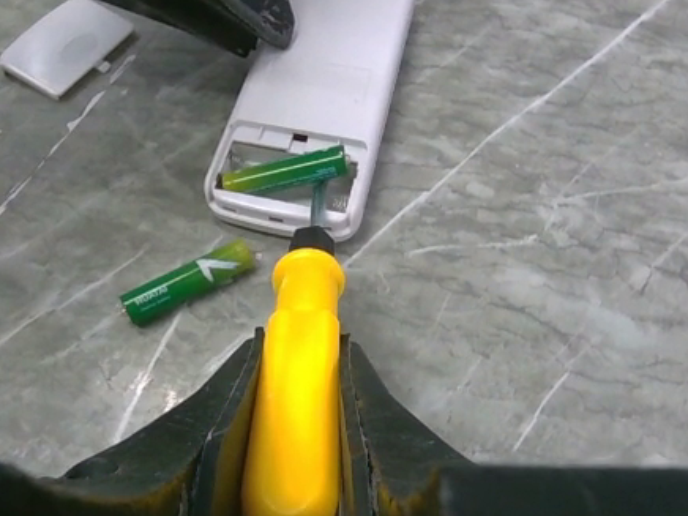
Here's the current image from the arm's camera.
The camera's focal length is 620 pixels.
**Question:** Is the screwdriver at (291,377) at less than 20 centimeters from the camera?
[A] Yes
[B] No
**Answer:** [A]

**Question:** Pixel (123,305) vs the remote at (330,67): is the first one nearer the camera?
[A] No
[B] Yes
**Answer:** [B]

**Question:** Which has the lower depth value, pixel (488,343) or pixel (117,76)?
[A] pixel (488,343)
[B] pixel (117,76)
**Answer:** [A]

**Question:** I want the one farther from the camera, the cover at (62,48) or pixel (310,415).
[A] pixel (310,415)
[B] the cover at (62,48)
**Answer:** [B]

**Question:** When you look at this picture and think about how far things are from the camera, which would you say is nearer, pixel (262,171) or pixel (354,404)?
[A] pixel (354,404)
[B] pixel (262,171)
**Answer:** [A]

